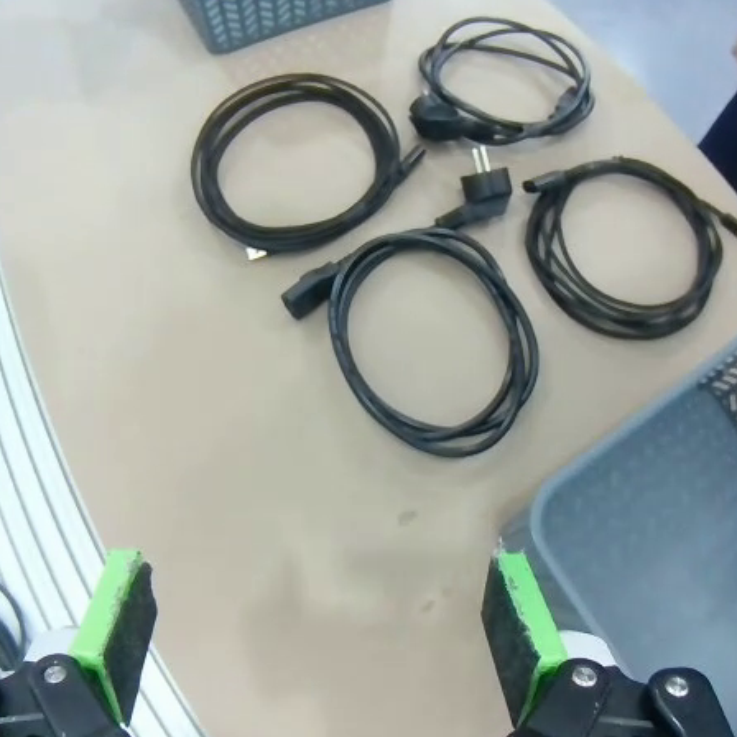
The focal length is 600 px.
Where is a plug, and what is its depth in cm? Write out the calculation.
Position in the image: (487, 188)
Edges: (462, 187), (506, 210)
Span in pixels = √((506 − 462)² + (210 − 187)²) = 50 px
Actual span ≈ 3.7 cm
Depth = focal length × actual span ÷ span in pixels = 600 × 3.7 ÷ 50 = 44.4 cm
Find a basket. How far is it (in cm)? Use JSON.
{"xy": [736, 538], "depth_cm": 38.5}
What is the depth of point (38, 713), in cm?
7.6
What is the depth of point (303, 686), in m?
0.35
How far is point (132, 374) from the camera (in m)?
0.40
